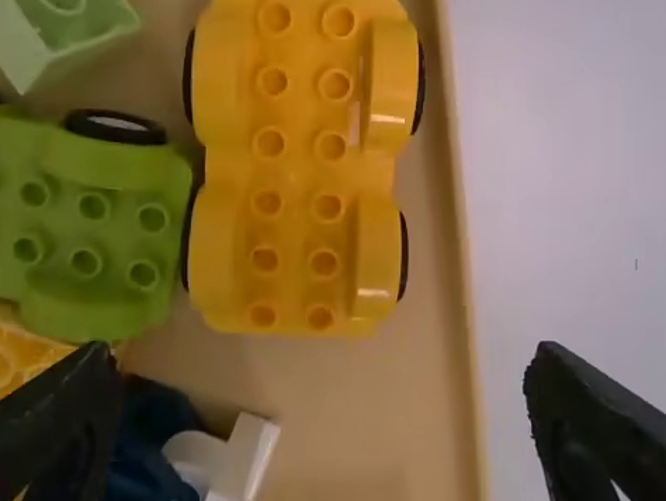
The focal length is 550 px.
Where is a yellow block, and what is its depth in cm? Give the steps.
Position in the image: (305, 76)
Edges: (207, 158), (394, 166)
Apparent size = sqrt((394 - 207)**2 + (166 - 158)**2) = 187 px
Actual size ~ 5.0 cm
Distance from the camera = focal length * actual size / apparent size = 550 * 5.0 / 187 = 14.7 cm
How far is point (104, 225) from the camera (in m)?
0.15
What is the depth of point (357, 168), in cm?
14.8
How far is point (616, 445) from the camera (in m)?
0.07
